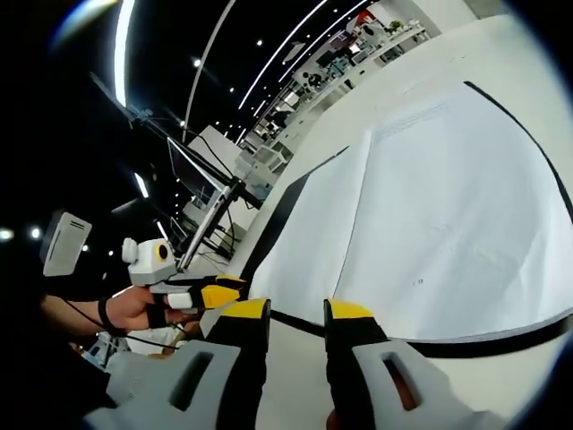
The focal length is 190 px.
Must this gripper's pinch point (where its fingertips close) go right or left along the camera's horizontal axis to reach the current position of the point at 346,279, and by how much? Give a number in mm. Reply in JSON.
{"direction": "right", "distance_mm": 39}

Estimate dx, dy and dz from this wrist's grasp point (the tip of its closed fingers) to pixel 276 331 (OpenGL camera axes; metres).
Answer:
(-0.023, -0.062, -0.056)

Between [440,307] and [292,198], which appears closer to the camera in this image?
[440,307]

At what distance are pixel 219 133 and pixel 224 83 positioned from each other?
137.6 centimetres

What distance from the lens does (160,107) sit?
7.859ft

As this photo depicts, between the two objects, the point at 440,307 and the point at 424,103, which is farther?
the point at 424,103

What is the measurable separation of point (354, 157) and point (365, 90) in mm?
517

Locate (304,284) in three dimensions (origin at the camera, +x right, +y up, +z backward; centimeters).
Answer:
(1.2, -6.8, -18.8)

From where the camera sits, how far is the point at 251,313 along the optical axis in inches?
3.36

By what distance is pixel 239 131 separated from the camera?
502.8 cm

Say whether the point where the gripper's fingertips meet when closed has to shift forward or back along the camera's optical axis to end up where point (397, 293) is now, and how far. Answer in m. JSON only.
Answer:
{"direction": "back", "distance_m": 0.026}

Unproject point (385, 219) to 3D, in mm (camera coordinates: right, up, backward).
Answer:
(78, 0, -149)

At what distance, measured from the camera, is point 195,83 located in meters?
2.365

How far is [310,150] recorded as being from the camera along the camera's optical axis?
595 mm

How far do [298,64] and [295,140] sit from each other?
412.9 cm

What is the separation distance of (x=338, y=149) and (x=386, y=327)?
360 millimetres

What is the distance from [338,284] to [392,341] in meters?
0.083

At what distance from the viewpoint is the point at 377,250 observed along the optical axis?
13.6 centimetres

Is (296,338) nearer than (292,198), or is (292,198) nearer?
(296,338)

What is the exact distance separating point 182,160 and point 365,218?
557 millimetres

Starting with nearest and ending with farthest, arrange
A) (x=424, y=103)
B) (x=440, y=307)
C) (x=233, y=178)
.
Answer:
(x=440, y=307) → (x=424, y=103) → (x=233, y=178)

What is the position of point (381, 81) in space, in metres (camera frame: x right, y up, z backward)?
(0.306, 0.479, -0.475)

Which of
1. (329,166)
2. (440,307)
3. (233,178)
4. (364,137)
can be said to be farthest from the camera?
(233,178)

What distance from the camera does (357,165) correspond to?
0.820 feet

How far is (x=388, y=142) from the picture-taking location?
0.213 m

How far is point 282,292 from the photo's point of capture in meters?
0.213

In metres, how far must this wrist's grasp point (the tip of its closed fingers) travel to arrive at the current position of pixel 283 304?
0.080
